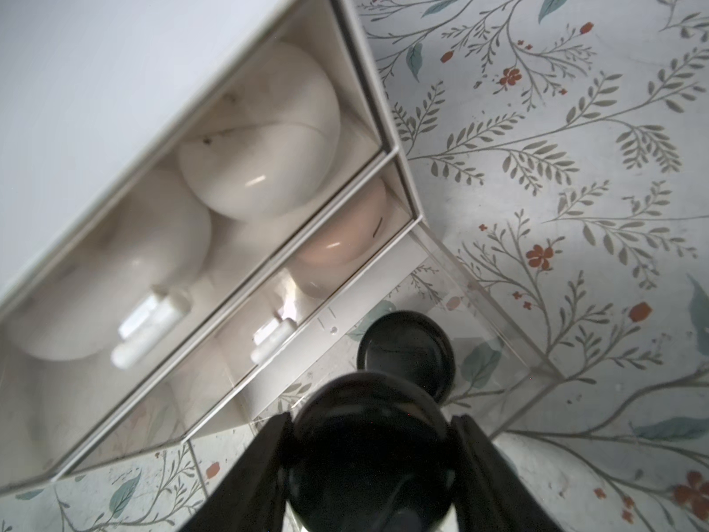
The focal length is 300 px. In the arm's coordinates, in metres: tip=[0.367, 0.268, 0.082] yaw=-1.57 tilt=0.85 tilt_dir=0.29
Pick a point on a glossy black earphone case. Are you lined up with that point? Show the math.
Glossy black earphone case: pixel (366, 469)
Where the gripper would land if lowered vertically: (375, 430)
Offset right in the picture ≈ 0.002 m
Offset up in the picture ≈ -0.006 m
Picture right, in the arm's axes = (cos(yaw), sin(yaw)) = (cos(-1.57), sin(-1.57)) = (0.001, -1.000)
Picture up, in the arm's axes = (-sin(yaw), cos(yaw)) = (1.000, 0.001)
Move = offset right · picture right + offset up · picture up = 0.002 · (0.001, -1.000) + (-0.006) · (1.000, 0.001) = (-0.006, -0.002) m
Goal = tip + move = (0.367, 0.268) + (-0.006, -0.002) = (0.361, 0.266) m
Distance to move = √((-0.006)² + (-0.002)²) = 0.006 m
Lined up (within 0.02 m)? 0.006 < 0.02, so yes
